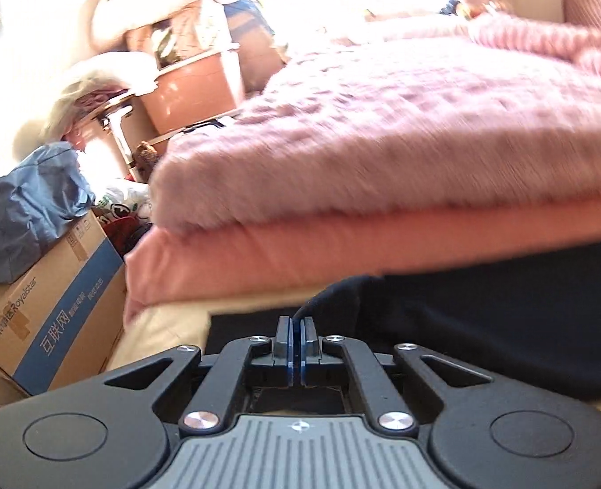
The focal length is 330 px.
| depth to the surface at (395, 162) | 0.37 m |
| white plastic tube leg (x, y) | not in view |
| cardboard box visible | yes |
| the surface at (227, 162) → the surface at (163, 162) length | 0.12 m |
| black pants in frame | yes |
